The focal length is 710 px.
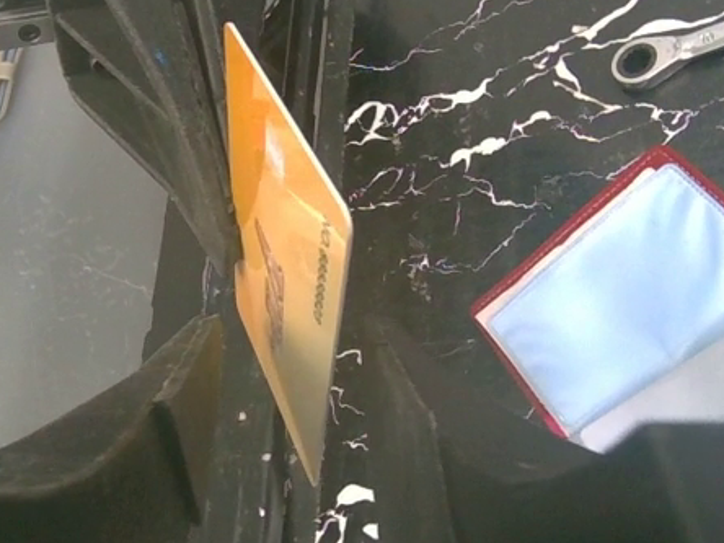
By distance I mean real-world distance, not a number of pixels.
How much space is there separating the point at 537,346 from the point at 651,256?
0.179 feet

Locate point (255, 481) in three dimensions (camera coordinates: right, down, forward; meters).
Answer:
(-0.057, 0.110, 0.373)

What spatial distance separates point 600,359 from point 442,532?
0.654ft

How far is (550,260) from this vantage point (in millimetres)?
294

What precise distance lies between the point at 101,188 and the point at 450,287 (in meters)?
0.347

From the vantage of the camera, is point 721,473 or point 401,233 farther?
point 401,233

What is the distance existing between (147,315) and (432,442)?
40.3cm

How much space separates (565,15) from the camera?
339 millimetres

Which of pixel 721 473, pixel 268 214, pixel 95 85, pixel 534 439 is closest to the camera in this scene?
pixel 721 473

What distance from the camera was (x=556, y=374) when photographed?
281 millimetres

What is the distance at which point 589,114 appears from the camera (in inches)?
12.43

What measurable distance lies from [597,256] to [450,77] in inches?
5.36

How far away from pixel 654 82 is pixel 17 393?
494 mm

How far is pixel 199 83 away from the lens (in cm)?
15.1

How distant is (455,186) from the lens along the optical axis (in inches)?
13.68

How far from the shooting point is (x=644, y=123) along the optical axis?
300 mm

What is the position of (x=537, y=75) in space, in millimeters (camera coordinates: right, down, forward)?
(82, -93, 338)

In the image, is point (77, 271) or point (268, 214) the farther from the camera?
point (77, 271)

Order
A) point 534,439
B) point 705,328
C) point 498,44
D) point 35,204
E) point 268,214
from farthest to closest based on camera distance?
point 35,204
point 498,44
point 705,328
point 268,214
point 534,439

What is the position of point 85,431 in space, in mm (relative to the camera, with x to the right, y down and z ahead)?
(-33, 19, 83)

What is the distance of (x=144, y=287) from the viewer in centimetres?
47.8

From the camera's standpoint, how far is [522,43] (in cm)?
34.8

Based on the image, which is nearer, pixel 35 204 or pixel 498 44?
pixel 498 44
